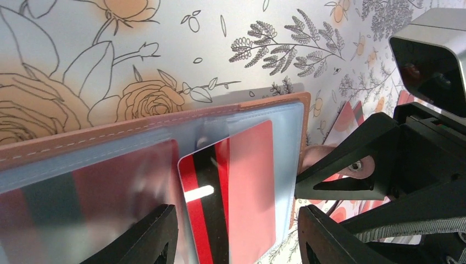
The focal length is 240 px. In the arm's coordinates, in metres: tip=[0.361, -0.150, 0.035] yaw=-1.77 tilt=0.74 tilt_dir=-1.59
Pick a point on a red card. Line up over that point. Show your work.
Red card: at (227, 170)
Where the gripper would land: (214, 199)
Gap right in the image: about 0.008 m
Gap up in the image: about 0.012 m
Image right, in the arm's axes = (cos(yaw), sin(yaw)) = (cos(-1.77), sin(-1.77)) = (-0.198, -0.980)
Image up, in the arm's axes = (-sin(yaw), cos(yaw)) = (0.980, -0.198)
Move = gap right * image right + gap up * image up = 0.008 * (-0.198, -0.980) + 0.012 * (0.980, -0.198) = (0.010, -0.010) m
New position = tip + move = (0.361, -0.150) + (0.010, -0.010) = (0.371, -0.160) m
Distance to move = sqrt(0.010^2 + (-0.010)^2) = 0.014 m
Lined up already (within 0.02 m)? 0.014 < 0.02, so yes
